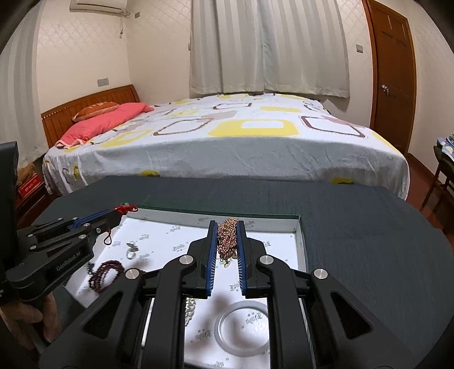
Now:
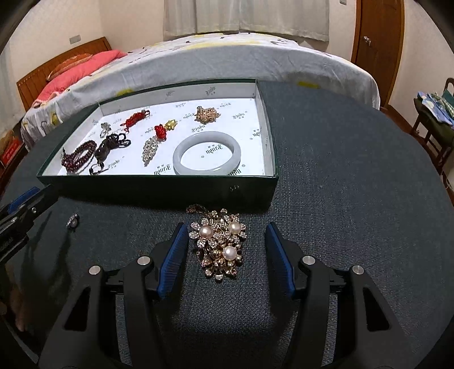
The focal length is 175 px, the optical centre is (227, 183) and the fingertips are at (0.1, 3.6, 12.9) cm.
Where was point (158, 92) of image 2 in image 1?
[189, 215]
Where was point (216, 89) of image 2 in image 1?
[255, 223]
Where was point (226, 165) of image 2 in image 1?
[267, 346]
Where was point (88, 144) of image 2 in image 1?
[114, 265]
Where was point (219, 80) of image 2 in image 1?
[260, 214]
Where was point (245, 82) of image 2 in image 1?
[286, 218]
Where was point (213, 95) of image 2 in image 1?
[251, 228]
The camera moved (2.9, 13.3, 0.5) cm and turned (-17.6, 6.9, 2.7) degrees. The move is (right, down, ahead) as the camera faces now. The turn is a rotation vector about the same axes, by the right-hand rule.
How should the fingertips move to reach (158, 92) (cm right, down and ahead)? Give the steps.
Same point in image 1: (189, 215)
Lens distortion: too large to triangulate
Depth ≈ 26.3 cm
Right of the camera ≈ -12.2 cm
Down from the camera ≈ -16.1 cm
Offset = (right, down, depth) - fingertips = (-12.2, -16.1, 26.3) - (0.1, 3.6, 12.9) = (-12.3, -19.7, 13.4) cm
Between the fingers? no
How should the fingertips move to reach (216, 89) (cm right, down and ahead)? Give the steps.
Same point in image 1: (255, 223)
Lens distortion: too large to triangulate
Depth ≈ 25.8 cm
Right of the camera ≈ -1.7 cm
Down from the camera ≈ -15.4 cm
Offset = (right, down, depth) - fingertips = (-1.7, -15.4, 25.8) - (0.1, 3.6, 12.9) = (-1.8, -19.0, 12.9) cm
Between the fingers? no
